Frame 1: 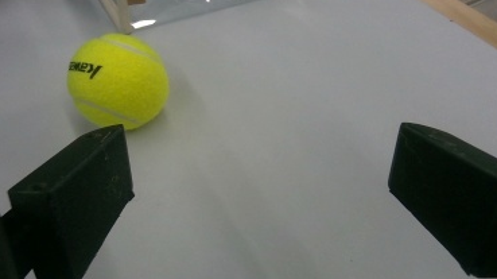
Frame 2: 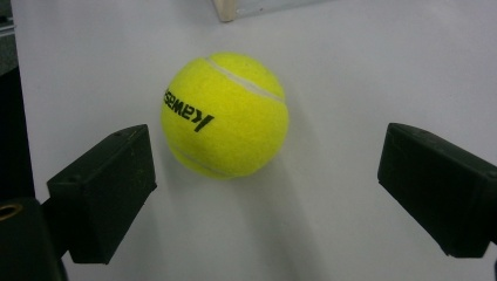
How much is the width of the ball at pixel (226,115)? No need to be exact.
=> 0.06 metres
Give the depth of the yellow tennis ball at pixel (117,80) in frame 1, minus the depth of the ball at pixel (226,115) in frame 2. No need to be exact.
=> 0.07 metres
